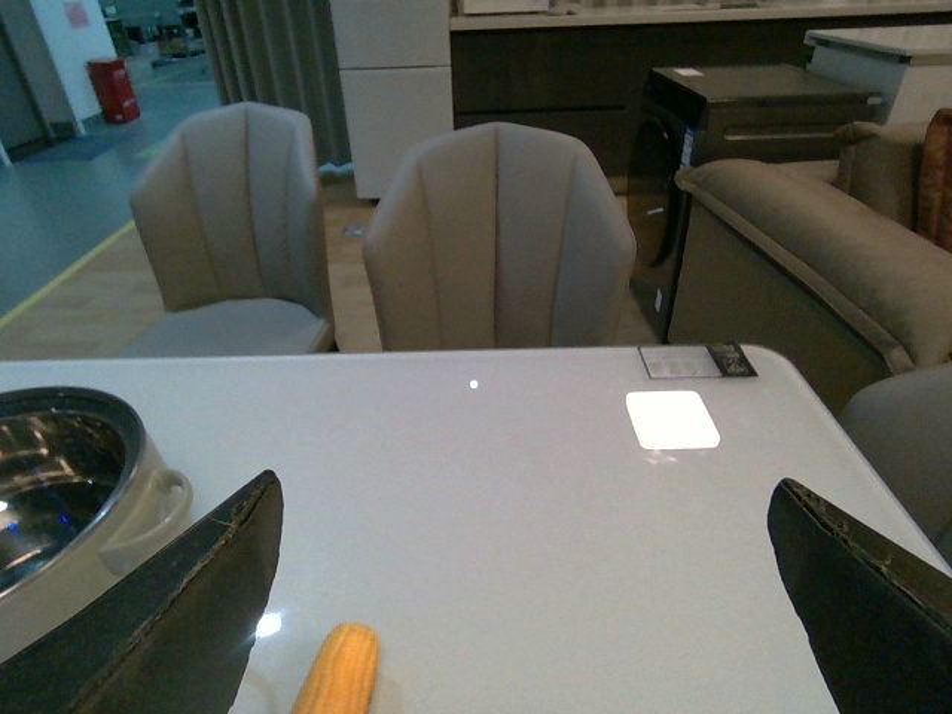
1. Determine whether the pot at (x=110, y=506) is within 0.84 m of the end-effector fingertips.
yes
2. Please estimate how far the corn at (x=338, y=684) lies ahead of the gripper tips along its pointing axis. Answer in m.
about 0.144 m
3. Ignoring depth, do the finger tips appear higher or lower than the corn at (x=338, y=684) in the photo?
higher
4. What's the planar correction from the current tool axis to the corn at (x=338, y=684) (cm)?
9.6 cm to the left and 29.2 cm down
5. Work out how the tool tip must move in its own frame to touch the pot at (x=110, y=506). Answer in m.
0.244 m to the left, 0.200 m down and 0.205 m forward
